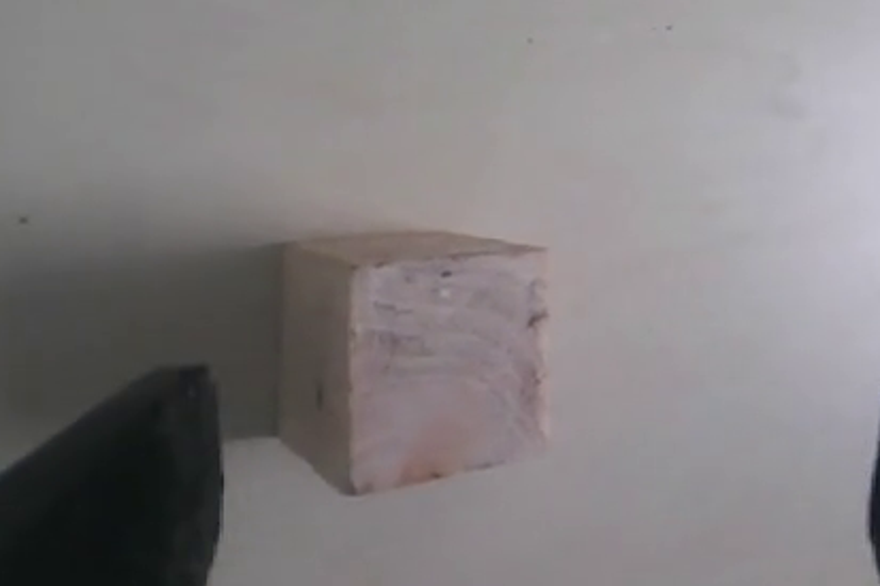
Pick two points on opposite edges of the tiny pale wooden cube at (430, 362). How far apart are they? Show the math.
True size: about 5.1 cm
Edge pixels: (282, 362), (544, 362)
Apparent size = 544 - 282 = 262 px
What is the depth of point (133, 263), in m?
0.196
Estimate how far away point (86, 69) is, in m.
0.191
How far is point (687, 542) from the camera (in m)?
0.267
